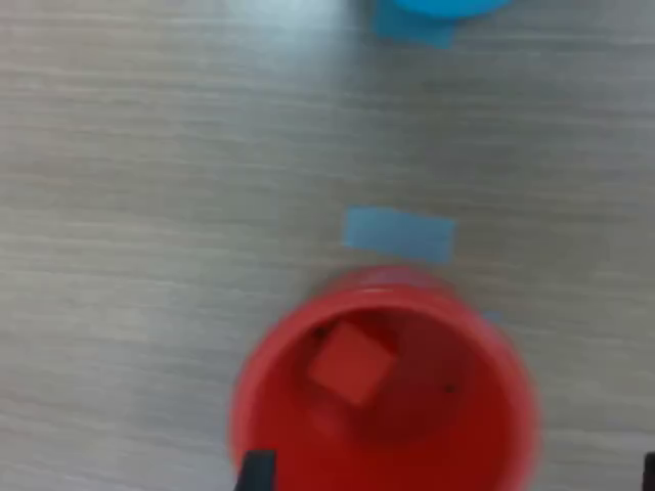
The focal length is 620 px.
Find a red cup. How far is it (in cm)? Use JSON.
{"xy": [258, 382], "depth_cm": 19.4}
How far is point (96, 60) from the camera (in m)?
0.254
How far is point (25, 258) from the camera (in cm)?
27.5
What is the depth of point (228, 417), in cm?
28.1
